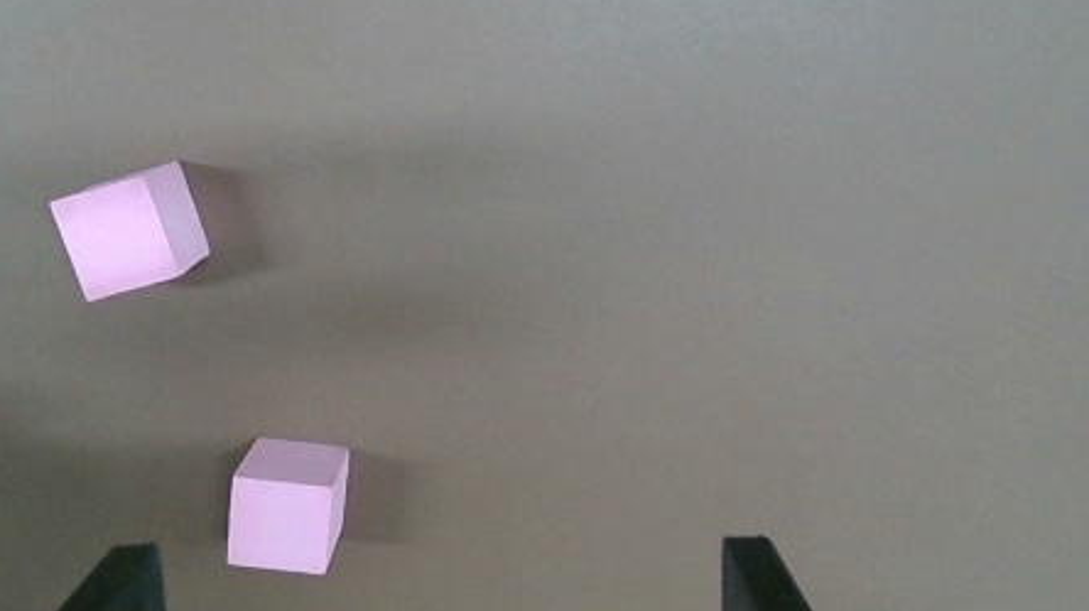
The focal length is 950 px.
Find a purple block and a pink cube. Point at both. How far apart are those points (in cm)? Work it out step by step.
Purple block: at (128, 229), depth ≈ 54.6 cm
Pink cube: at (288, 487), depth ≈ 57.8 cm
Gap across the image ≈ 17.9 cm
Depth gap = 57.8 − 54.6 = 3.2 cm
Total distance = √(gap across the image² + depth gap²) = √(17.9² + 3.2²) = 18.2 cm
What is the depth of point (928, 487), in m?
0.63
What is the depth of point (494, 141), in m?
0.59
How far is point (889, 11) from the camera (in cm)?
57.0
